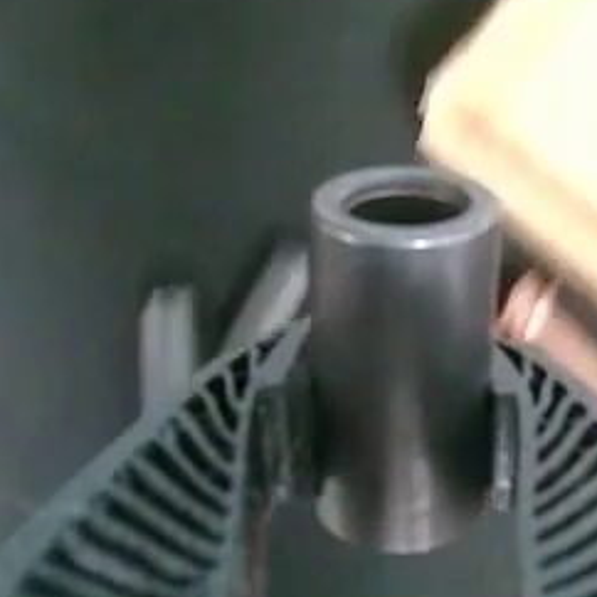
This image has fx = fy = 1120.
Tell me the distance between the camera and the upright dark cylindrical sleeve. [m] No need to be exact. Tell me briefly.
0.11m or so.

Need the upright dark cylindrical sleeve's length. [m] No need to be exact. Tell me briefly.
Probably 0.04m.

Ignore everything else; how wide is the upright dark cylindrical sleeve, in m? No need to be exact. Tell me briefly.
Approximately 0.02m.

